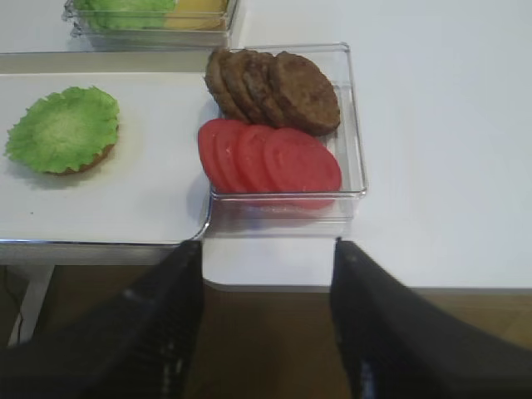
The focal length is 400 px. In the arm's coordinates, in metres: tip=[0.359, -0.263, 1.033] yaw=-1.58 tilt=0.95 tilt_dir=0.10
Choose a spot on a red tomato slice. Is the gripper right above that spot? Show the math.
Red tomato slice: pixel (250, 147)
Where the gripper would land: (304, 375)
Error right in the picture ≈ -0.039 m
Error up in the picture ≈ 0.182 m
Picture right, in the arm's axes = (cos(yaw), sin(yaw)) = (cos(-1.58), sin(-1.58)) = (-0.009, -1.000)
Picture up, in the arm's axes = (-sin(yaw), cos(yaw)) = (1.000, -0.009)
Move = error right × picture right + error up × picture up = -0.039 × (-0.009, -1.000) + 0.182 × (1.000, -0.009) = (0.182, 0.037) m
New position = tip + move = (0.359, -0.263) + (0.182, 0.037) = (0.541, -0.226) m
Distance to move = √(0.182² + 0.037²) = 0.186 m
Lined up (within 0.02 m)? 0.186 ≥ 0.02, so no
